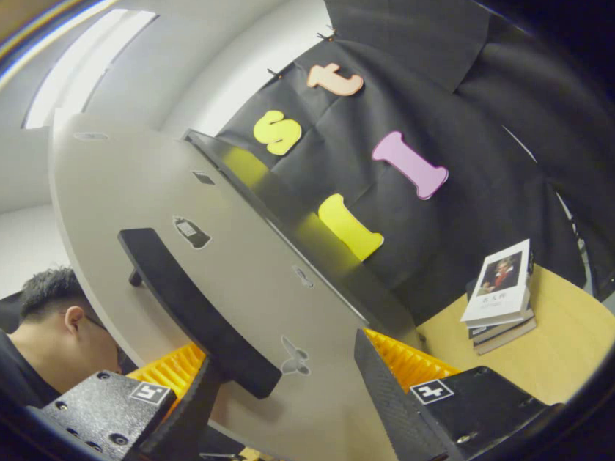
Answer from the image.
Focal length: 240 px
The z-distance from the camera to the spot at x=231, y=242 is 27 centimetres.
Measured from the camera, the spot at x=445, y=167 is 67 centimetres away.
Measured from the camera, the spot at x=362, y=150 is 81 centimetres away.
